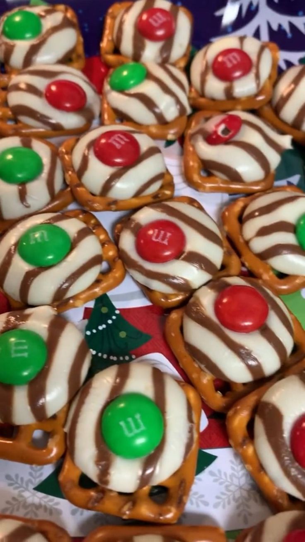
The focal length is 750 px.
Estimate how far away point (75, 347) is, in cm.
17.1
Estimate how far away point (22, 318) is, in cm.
17.4
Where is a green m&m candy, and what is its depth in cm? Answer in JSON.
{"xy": [132, 425], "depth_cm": 15.6}
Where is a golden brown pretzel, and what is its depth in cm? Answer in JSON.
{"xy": [139, 496], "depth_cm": 15.9}
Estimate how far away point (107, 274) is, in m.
0.187
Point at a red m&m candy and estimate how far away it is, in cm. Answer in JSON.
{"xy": [241, 309], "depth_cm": 16.9}
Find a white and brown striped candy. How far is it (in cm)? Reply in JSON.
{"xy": [96, 445], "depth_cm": 15.8}
